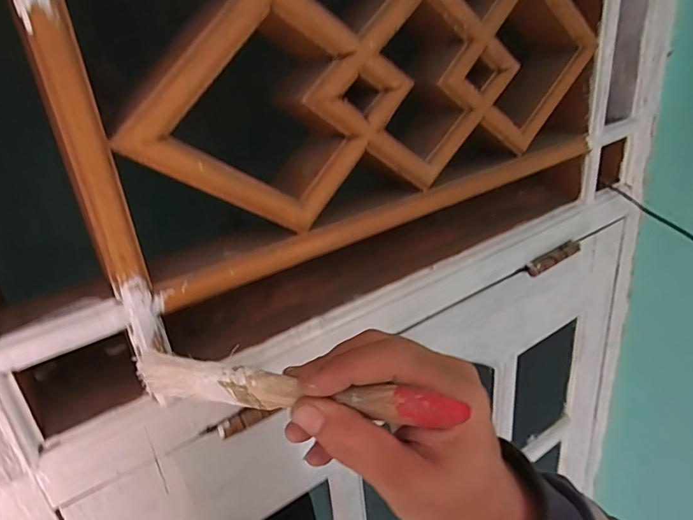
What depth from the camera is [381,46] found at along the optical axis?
0.311m

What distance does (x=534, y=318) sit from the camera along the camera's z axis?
52.9 centimetres

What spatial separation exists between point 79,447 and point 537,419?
0.567 metres

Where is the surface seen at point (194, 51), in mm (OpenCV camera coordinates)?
(-80, -110, 249)

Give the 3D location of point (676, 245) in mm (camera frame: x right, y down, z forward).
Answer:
(340, -15, 509)

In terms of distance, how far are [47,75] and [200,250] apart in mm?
138

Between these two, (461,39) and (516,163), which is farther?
(516,163)

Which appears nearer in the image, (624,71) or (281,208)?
(281,208)

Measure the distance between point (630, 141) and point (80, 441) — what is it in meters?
0.580

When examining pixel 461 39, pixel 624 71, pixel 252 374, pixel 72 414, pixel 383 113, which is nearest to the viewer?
pixel 252 374

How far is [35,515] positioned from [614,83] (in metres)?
0.635

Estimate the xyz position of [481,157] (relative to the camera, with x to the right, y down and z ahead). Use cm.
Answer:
(12.2, -9.3, 44.0)

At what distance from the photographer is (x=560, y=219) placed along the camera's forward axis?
0.500 m

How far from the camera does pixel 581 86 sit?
482 mm

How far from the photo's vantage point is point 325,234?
336 mm

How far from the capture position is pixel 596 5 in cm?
44.9

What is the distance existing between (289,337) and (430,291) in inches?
5.39

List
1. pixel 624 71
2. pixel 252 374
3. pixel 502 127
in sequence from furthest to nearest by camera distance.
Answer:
1. pixel 624 71
2. pixel 502 127
3. pixel 252 374

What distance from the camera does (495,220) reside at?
19.27 inches

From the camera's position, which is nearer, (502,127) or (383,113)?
(383,113)

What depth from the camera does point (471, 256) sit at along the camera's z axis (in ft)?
1.419

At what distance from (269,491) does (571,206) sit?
0.404 m

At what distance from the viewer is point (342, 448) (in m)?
0.208
